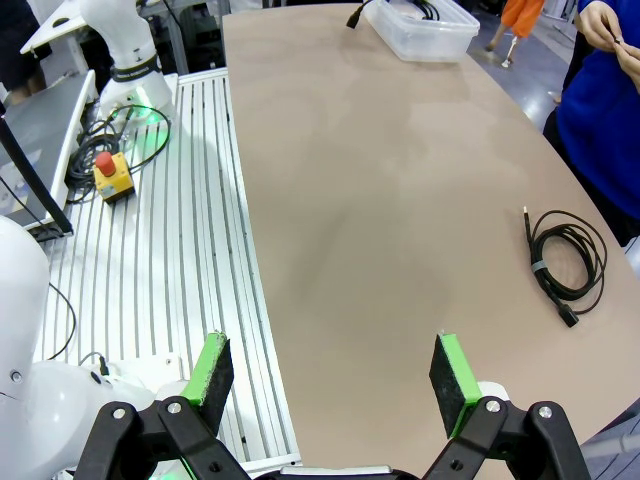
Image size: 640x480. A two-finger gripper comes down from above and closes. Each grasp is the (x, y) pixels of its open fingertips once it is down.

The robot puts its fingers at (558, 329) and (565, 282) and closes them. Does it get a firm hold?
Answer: Yes

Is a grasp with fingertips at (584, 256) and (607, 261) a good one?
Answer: Yes

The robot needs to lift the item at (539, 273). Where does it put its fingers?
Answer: [[534, 213], [552, 249]]

